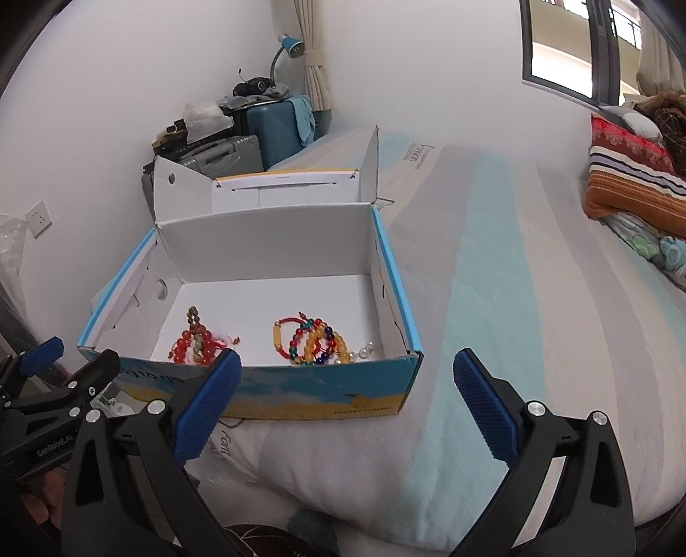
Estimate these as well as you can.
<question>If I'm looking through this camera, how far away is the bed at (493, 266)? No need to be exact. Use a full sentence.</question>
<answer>The bed at (493, 266) is at a depth of 0.42 metres.</answer>
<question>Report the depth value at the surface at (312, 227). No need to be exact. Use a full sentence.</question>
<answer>The distance from the camera to the surface at (312, 227) is 0.35 metres.</answer>
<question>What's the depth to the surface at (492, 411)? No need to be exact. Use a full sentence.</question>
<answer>Seen from the camera, the surface at (492, 411) lies at a depth of 0.07 metres.</answer>
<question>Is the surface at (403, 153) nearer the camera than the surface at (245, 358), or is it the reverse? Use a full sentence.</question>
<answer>In the comparison between the surface at (403, 153) and the surface at (245, 358), the closer to the camera is the surface at (245, 358).</answer>
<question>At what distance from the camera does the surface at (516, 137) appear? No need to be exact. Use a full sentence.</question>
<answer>The image puts the surface at (516, 137) at a depth of 0.91 metres.</answer>
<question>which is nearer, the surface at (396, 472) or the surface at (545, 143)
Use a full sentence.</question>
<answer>Of the surface at (545, 143) and the surface at (396, 472), the one nearer the lens is the surface at (396, 472).</answer>
